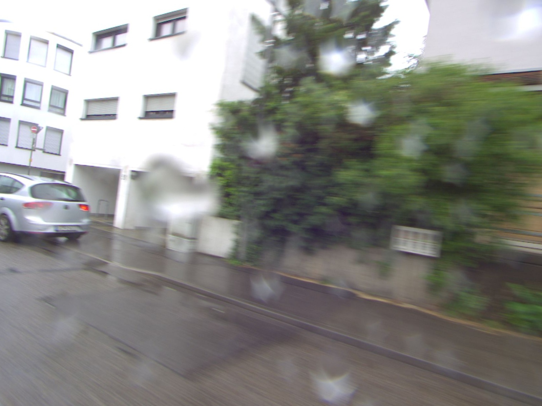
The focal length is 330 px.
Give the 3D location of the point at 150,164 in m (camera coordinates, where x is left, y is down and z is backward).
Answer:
(4.26, -1.32, -12.07)

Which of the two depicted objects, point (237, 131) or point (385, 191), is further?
point (237, 131)

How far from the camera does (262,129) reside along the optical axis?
8.28 meters

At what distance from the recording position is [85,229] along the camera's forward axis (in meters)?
8.47

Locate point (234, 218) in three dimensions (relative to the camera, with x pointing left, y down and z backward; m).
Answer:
(0.95, 0.40, -8.79)

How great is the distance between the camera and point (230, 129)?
24.6 ft

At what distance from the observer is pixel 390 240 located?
255 inches

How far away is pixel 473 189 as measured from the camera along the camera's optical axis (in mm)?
5347

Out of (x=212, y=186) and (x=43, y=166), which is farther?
(x=43, y=166)

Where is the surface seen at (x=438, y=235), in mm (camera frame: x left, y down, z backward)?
(-3003, 569, -5886)

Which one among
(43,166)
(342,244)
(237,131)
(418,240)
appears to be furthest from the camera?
(43,166)

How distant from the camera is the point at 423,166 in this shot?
4.64m

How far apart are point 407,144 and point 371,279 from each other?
9.36 feet

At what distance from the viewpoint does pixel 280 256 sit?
7.68 metres

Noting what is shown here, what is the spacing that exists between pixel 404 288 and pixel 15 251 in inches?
310

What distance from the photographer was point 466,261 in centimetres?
560

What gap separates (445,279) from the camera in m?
5.64

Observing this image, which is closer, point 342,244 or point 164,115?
point 342,244

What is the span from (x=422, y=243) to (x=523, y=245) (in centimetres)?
225

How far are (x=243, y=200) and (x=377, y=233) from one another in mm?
2922

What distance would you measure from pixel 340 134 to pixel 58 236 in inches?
268

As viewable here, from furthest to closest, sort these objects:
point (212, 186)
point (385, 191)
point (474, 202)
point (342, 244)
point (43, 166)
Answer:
point (43, 166) → point (212, 186) → point (342, 244) → point (474, 202) → point (385, 191)

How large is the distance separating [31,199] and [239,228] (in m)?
4.70
